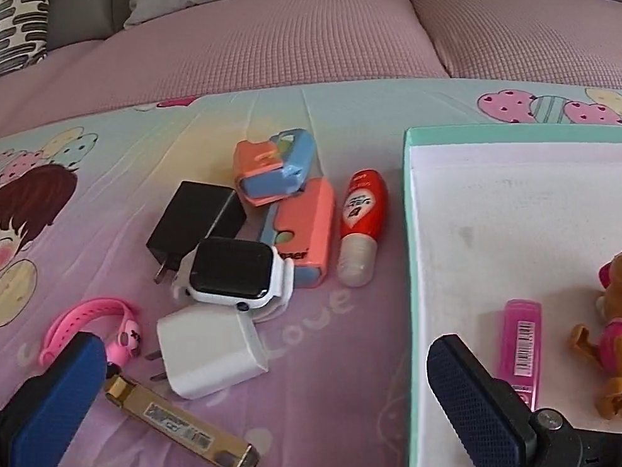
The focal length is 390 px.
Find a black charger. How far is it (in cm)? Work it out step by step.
Pixel: (201, 211)
Opposite edges: (147, 246), (236, 193)
Apparent size = sqrt((236 - 147)^2 + (246 - 193)^2) = 104 px
Actual size ≈ 6.1 cm
Depth = focal length * actual size / apparent size = 390 * 6.1 / 104 = 22.9 cm
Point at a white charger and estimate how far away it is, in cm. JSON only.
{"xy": [212, 350], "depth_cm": 16.5}
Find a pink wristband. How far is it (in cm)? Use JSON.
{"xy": [121, 348], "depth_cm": 19.2}
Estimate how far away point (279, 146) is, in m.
0.26
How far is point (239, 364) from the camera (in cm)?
16.1
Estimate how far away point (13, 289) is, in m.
0.26
